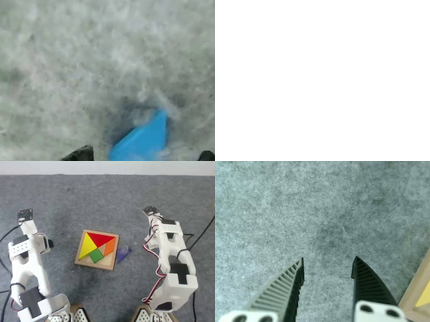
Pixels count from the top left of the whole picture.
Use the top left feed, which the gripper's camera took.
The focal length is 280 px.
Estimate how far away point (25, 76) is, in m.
0.115
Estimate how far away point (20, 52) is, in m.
0.111
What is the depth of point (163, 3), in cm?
10.5
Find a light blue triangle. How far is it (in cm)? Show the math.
Pixel: (144, 158)
Edge pixels: (108, 153), (160, 157)
Span in pixels = √((160 − 108)² + (157 − 153)²) = 52 px
Real span ≈ 2.3 cm
Depth = focal length × real span ÷ span in pixels = 280 × 2.3 ÷ 52 = 12.4 cm
